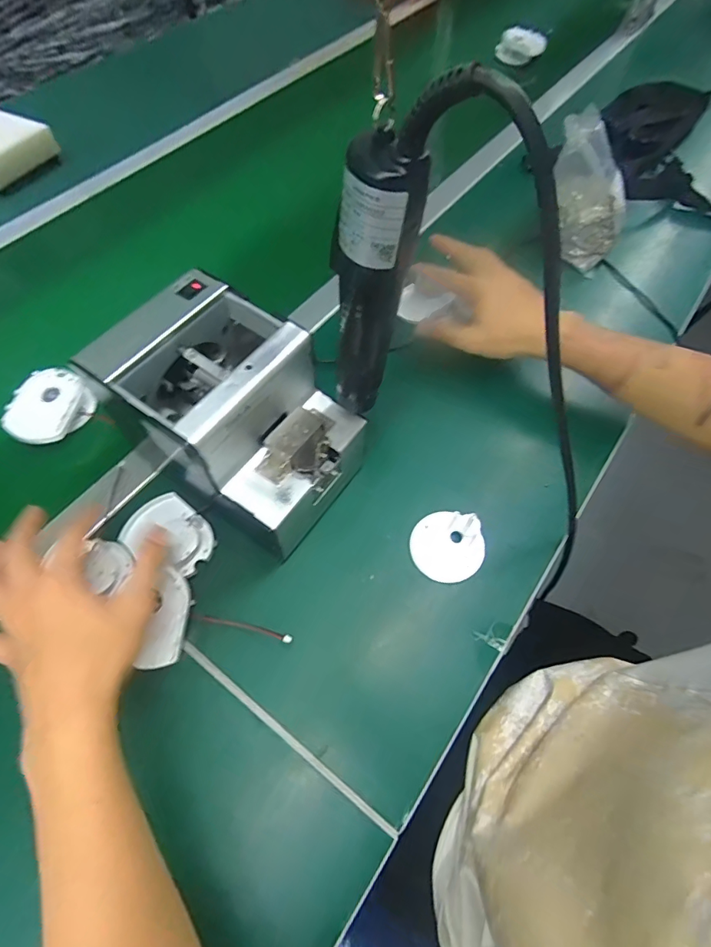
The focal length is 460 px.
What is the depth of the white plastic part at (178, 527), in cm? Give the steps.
Edge pixels: (131, 516), (195, 572)
Actual size ≈ 7.4 cm
Size in pixels = sqrt((195 - 131)^2 + (572 - 516)^2) = 85 px
Distance = focal length * actual size / size in pixels = 460 * 7.4 / 85 = 40.0 cm
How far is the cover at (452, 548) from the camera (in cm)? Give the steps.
Edge pixels: (408, 548), (485, 548)
Actual size ≈ 6.9 cm
Size in pixels = 485 - 408 = 77 px
Distance = focal length * actual size / size in pixels = 460 * 6.9 / 77 = 41.2 cm
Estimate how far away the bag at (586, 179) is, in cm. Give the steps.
Edge pixels: (583, 111), (596, 265)
Actual size ≈ 20.1 cm
Size in pixels = sqrt((596 - 583)^2 + (265 - 111)^2) = 155 px
Distance = focal length * actual size / size in pixels = 460 * 20.1 / 155 = 59.7 cm
